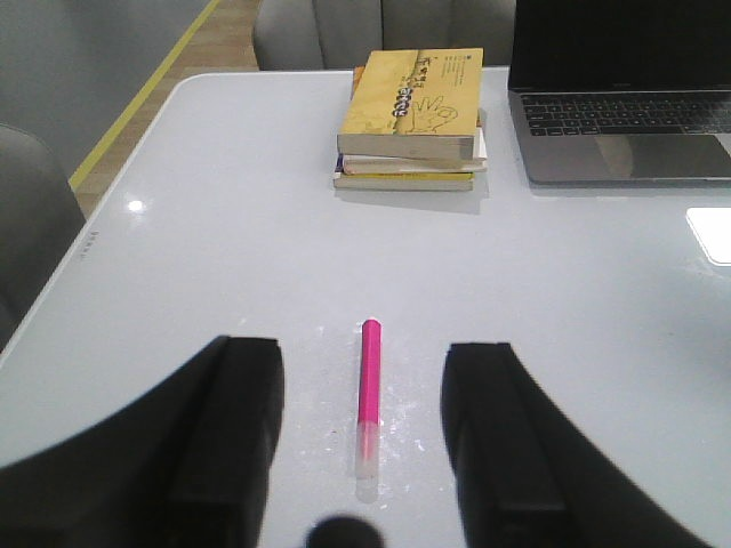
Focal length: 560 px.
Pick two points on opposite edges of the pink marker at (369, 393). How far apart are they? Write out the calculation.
Real size ~ 12.4 cm
Edge pixels: (366, 478), (373, 320)
Size in pixels = sqrt((373 - 366)**2 + (478 - 320)**2) = 158 px
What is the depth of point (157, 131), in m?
0.73
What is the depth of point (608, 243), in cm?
54.2
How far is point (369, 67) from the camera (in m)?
0.71
